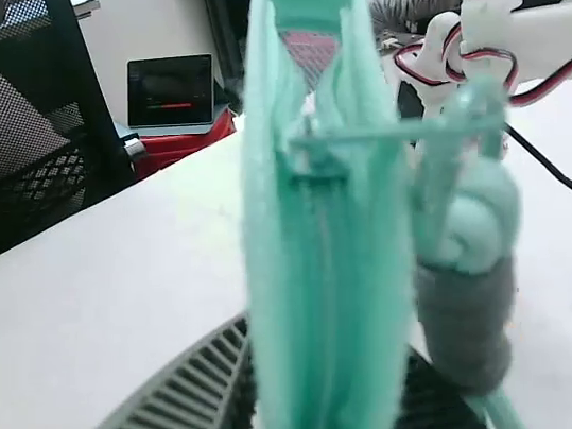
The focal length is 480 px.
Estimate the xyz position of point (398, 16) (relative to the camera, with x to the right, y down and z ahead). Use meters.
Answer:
(0.429, -0.754, 1.829)

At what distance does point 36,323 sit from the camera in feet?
1.102

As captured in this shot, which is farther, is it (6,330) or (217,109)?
(217,109)

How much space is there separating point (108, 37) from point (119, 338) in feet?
7.084

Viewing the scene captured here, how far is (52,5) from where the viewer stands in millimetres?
572

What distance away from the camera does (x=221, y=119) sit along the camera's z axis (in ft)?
4.635

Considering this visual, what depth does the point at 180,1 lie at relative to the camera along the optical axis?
7.694 ft

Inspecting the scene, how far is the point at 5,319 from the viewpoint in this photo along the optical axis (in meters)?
0.345

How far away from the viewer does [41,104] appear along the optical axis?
0.674 metres

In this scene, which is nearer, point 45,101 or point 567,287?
point 567,287

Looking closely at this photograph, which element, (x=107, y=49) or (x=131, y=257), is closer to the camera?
(x=131, y=257)

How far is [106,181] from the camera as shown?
0.764 m

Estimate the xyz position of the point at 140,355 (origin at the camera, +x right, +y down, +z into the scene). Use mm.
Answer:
(-89, 86, 297)

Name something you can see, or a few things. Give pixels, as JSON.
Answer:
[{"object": "teal pouch", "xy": [321, 285]}]

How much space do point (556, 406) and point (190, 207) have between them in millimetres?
305

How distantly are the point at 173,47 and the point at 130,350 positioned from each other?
7.645ft

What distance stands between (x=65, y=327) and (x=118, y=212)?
0.131 meters

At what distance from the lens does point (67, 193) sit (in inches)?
29.46
